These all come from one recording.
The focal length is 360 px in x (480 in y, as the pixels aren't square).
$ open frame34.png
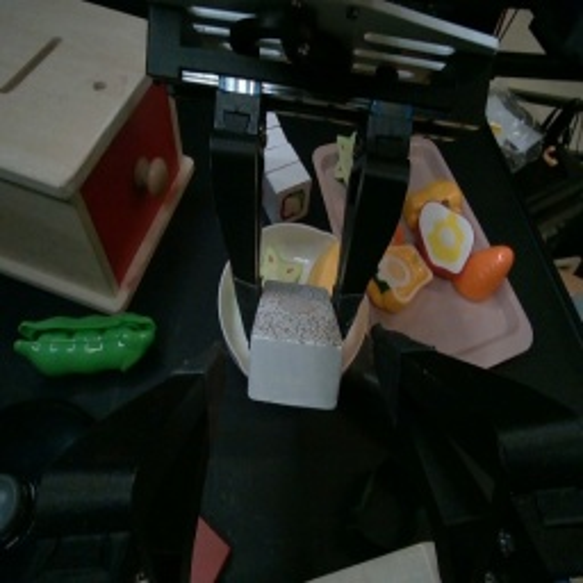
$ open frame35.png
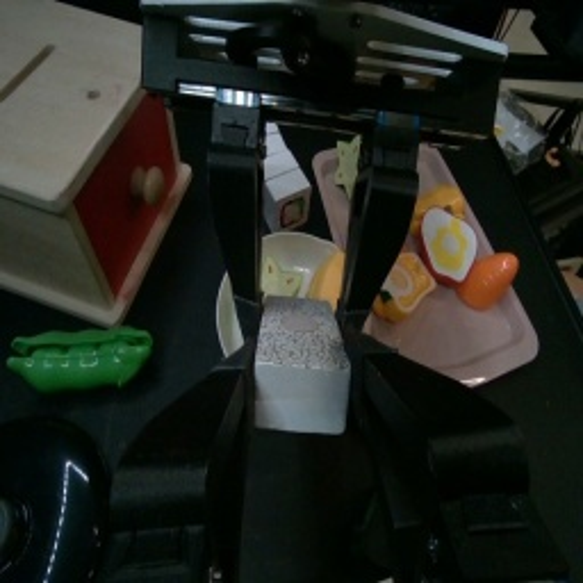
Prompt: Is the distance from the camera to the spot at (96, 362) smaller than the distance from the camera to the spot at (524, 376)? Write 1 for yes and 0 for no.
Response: 1

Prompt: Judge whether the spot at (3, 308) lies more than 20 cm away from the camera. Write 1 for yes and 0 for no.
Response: 1

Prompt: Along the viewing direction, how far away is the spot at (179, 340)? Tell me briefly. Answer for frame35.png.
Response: Roughly 30.8 cm from the viewpoint.

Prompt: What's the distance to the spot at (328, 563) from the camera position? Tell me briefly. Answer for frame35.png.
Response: 24.9 cm, roughly.

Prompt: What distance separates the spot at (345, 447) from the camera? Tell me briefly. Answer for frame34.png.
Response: Roughly 28.6 cm.

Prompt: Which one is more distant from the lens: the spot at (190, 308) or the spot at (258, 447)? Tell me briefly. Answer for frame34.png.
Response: Looks like the spot at (190, 308).

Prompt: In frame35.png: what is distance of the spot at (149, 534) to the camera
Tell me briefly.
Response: Looks like 6.9 cm.

